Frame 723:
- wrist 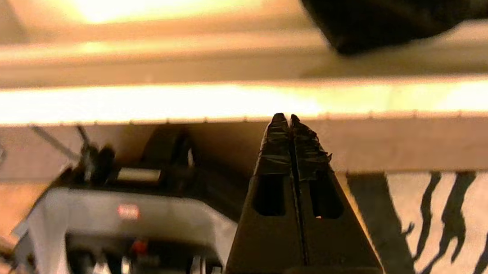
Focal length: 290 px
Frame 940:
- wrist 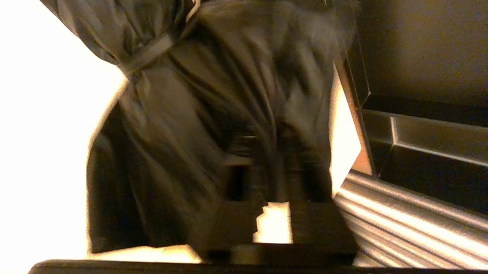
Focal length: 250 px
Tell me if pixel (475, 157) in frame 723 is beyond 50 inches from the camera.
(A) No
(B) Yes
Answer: A
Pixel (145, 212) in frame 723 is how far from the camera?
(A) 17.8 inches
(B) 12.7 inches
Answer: A
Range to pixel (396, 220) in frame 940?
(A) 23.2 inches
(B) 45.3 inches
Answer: A
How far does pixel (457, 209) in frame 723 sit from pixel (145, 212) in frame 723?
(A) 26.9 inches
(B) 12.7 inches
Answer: A
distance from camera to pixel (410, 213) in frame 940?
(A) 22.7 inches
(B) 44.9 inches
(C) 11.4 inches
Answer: A
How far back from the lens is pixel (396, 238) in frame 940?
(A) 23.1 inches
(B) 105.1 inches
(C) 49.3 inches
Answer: A
